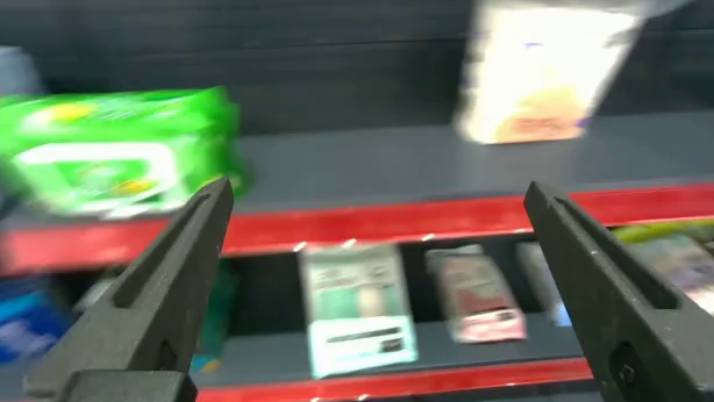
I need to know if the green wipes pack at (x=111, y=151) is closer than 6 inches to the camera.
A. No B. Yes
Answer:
A
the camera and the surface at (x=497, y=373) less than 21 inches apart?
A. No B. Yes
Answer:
A
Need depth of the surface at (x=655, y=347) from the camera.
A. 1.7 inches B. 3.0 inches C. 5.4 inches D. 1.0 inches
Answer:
B
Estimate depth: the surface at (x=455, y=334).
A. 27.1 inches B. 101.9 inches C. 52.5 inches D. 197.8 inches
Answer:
A
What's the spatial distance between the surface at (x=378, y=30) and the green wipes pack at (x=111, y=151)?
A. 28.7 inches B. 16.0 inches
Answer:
B
